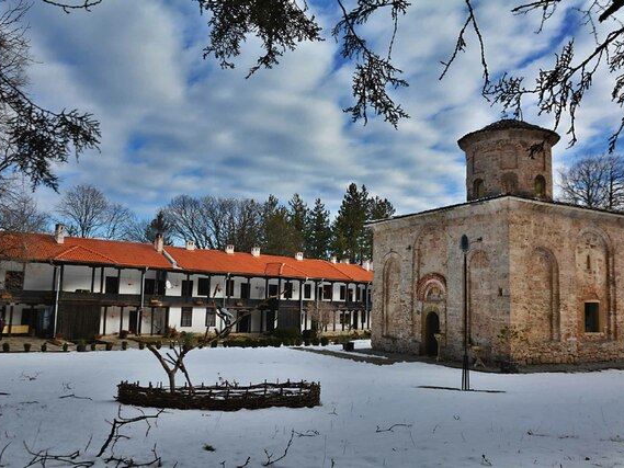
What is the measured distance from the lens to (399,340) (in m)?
21.0

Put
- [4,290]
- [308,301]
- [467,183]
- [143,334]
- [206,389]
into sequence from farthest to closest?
[308,301], [143,334], [4,290], [467,183], [206,389]

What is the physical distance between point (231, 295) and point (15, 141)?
1190 inches

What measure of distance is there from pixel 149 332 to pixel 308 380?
2024 cm

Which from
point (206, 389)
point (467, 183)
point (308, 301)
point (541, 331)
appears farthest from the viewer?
point (308, 301)

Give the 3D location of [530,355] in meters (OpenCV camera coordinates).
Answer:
(7.65, 4.27, 16.47)

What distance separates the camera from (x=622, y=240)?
65.3ft

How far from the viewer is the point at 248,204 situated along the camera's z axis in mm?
47126

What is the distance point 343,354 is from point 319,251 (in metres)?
34.6

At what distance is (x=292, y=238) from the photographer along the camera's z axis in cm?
4790

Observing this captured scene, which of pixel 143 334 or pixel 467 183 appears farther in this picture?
pixel 143 334

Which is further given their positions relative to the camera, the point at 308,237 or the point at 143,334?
the point at 308,237

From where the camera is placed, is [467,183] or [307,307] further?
[307,307]

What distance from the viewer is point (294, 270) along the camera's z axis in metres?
36.7

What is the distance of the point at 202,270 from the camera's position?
3165cm

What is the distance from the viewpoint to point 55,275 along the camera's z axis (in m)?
27.2

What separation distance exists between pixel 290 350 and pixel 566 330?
1210 cm

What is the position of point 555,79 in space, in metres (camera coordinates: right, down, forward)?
(2.29, -1.46, 4.42)

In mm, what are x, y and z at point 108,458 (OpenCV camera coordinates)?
(-2575, 2843, 6107)

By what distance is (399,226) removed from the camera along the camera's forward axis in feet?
71.3

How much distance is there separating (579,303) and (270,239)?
32293 mm

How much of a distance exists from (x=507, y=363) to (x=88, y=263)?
22.9 m

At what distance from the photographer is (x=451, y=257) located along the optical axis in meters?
19.0
